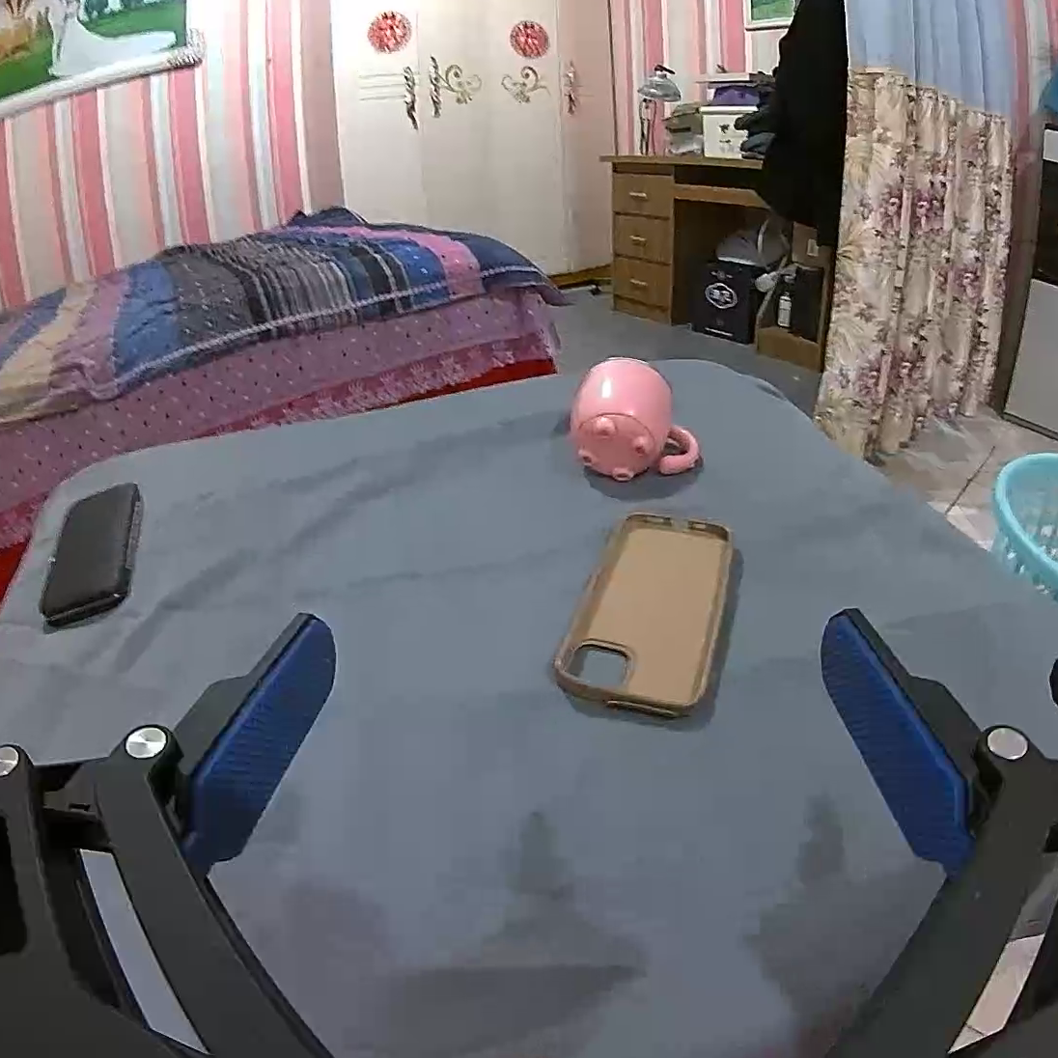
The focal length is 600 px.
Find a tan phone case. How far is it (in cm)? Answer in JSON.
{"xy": [648, 616], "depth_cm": 32.1}
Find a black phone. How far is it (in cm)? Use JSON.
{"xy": [93, 553], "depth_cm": 34.0}
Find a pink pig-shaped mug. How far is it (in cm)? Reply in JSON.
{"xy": [624, 423], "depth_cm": 42.7}
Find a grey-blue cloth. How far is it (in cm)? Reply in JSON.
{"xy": [431, 804], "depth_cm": 22.2}
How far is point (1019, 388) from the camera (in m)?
1.606
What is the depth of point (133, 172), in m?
2.072
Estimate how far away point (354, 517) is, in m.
0.408
